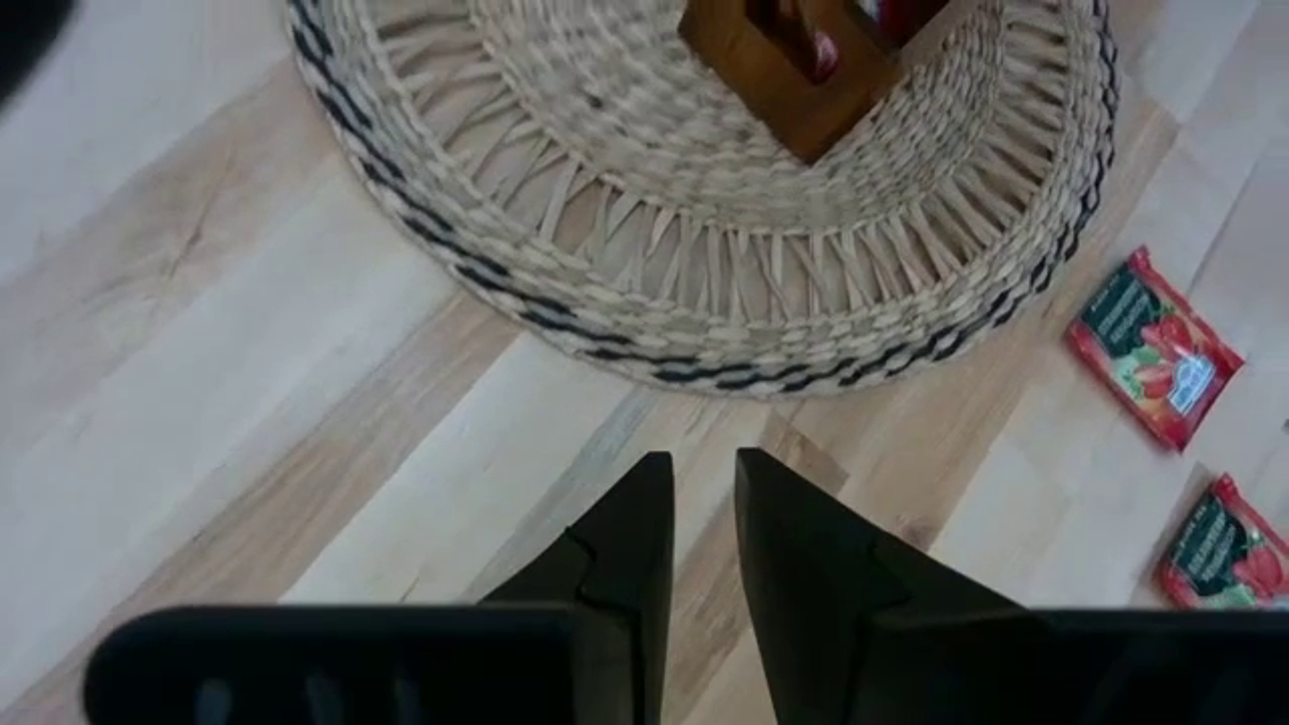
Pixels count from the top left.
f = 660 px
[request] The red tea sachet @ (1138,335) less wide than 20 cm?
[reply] Yes.
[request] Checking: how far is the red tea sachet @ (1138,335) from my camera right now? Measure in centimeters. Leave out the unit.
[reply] 29.2
